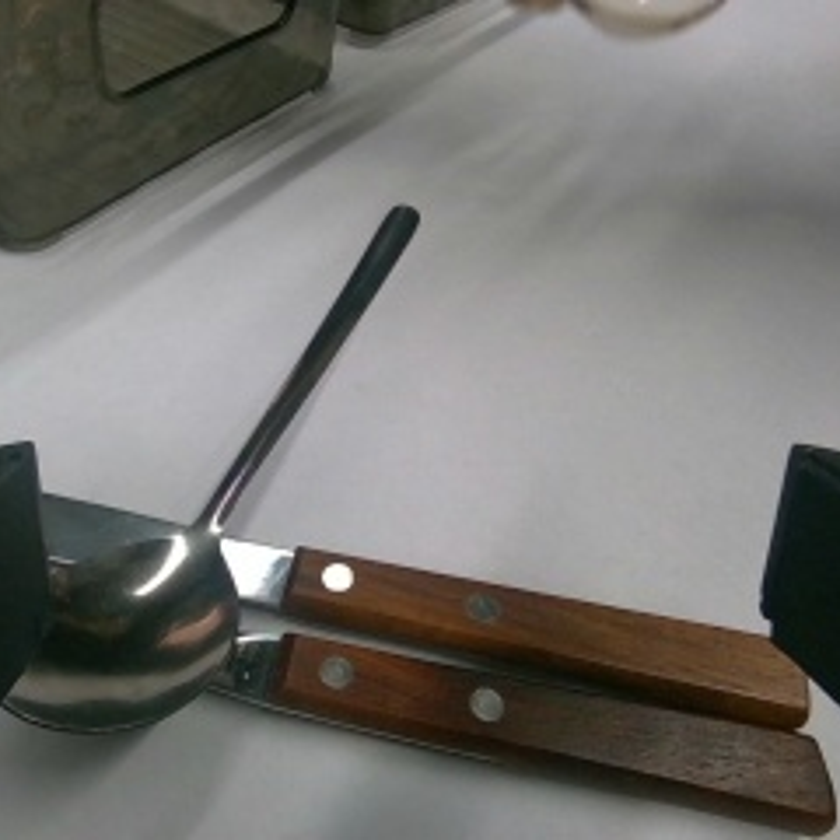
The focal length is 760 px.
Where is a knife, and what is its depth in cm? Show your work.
Pixel: (736, 768)
Opposite edges: (520, 766), (538, 684)
Span in pixels = sqrt((538 - 520)**2 + (766 - 684)**2) = 84 px
Actual span ~ 1.4 cm
Depth = focal length * actual span / span in pixels = 760 * 1.4 / 84 = 12.7 cm
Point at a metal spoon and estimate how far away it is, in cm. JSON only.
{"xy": [138, 645], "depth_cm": 11.6}
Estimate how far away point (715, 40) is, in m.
0.37
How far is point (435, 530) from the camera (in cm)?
16.6
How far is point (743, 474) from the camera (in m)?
0.19
